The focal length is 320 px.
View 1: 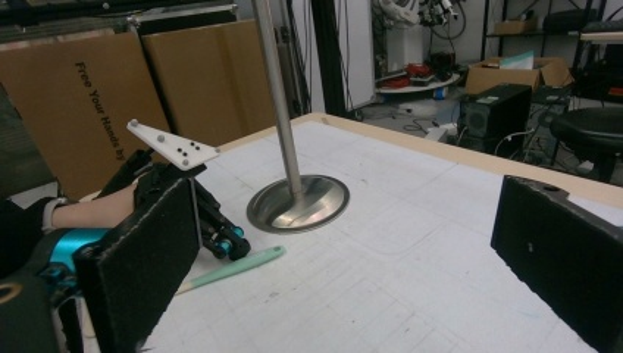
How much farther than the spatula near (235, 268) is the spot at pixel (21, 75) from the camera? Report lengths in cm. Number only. 109
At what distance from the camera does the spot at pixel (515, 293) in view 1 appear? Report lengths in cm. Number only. 27
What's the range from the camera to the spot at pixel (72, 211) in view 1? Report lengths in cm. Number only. 35
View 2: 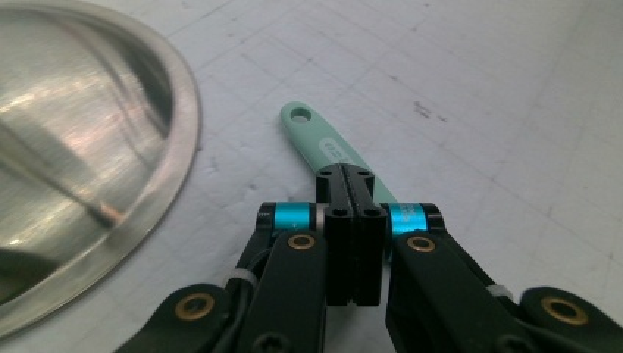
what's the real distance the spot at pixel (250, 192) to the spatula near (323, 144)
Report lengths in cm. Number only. 3
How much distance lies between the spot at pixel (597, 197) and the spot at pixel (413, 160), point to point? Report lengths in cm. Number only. 8
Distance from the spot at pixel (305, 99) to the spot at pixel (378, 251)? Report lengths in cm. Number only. 8
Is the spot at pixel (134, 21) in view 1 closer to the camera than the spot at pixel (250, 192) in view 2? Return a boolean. False
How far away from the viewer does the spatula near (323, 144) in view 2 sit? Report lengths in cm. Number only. 11
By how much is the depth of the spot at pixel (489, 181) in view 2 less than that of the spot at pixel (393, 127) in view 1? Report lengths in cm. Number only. 224
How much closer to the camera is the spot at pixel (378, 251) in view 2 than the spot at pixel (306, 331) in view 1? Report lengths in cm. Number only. 20
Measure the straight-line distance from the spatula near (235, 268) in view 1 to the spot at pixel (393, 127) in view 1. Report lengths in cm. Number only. 218
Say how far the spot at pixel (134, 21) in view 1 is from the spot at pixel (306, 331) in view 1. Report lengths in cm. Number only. 203
